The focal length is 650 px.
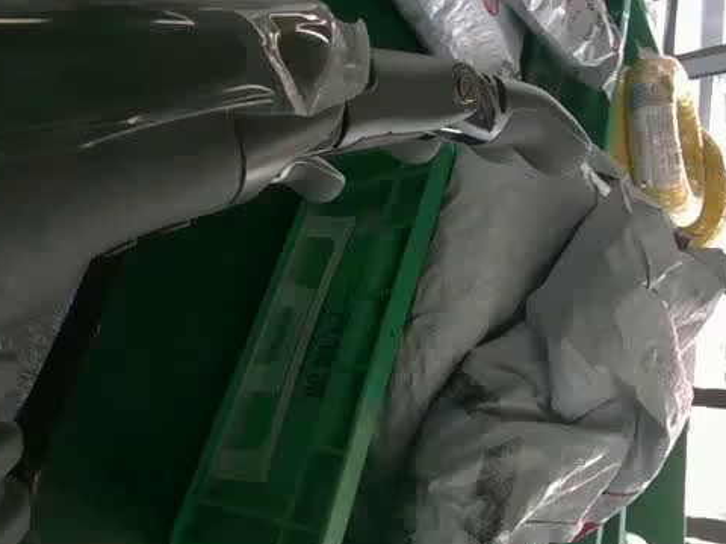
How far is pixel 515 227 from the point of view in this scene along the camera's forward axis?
42.0 centimetres

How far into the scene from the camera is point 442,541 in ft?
1.209

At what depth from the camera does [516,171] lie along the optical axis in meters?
0.426

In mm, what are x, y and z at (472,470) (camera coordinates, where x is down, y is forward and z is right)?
(117, 380, 65)

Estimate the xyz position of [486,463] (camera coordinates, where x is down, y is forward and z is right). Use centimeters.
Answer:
(11.3, 38.0, 7.3)

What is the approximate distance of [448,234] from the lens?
0.423 metres

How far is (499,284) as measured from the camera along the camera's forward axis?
1.389 ft

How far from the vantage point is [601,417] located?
0.398m

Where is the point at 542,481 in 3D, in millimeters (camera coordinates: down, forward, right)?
(124, 379, 106)

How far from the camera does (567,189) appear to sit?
1.396 feet

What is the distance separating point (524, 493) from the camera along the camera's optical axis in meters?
0.377

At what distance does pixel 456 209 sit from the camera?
42.4cm
